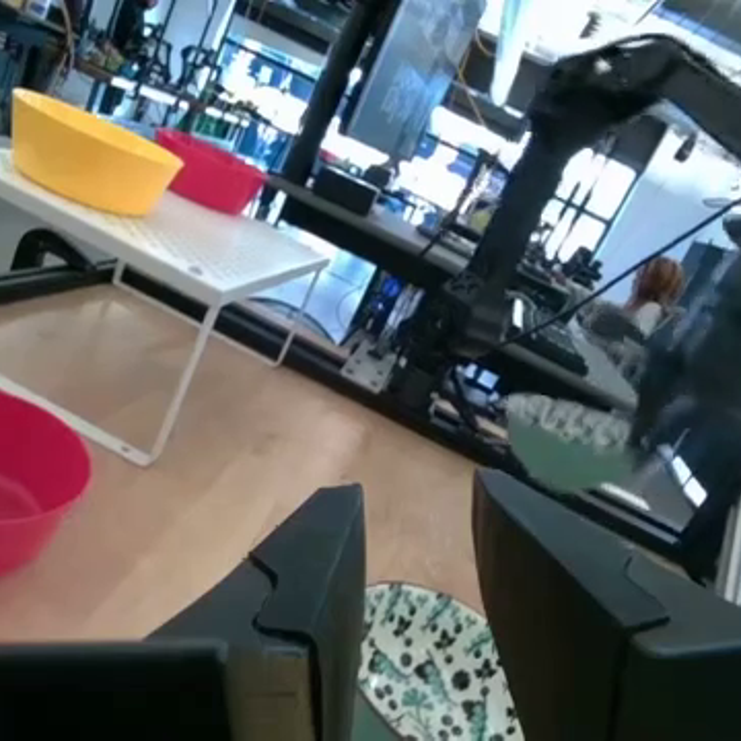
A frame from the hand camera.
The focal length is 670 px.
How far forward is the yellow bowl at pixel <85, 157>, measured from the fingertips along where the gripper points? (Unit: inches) 13.7 inches
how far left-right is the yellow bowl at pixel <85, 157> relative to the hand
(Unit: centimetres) Left 18.0 centimetres
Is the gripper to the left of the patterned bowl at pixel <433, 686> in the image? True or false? True
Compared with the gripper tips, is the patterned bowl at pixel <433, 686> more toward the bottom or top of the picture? Bottom
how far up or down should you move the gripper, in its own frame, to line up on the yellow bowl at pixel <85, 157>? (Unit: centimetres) Up 4.3 centimetres
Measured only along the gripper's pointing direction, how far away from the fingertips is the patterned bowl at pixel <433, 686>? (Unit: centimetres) 17.8 centimetres
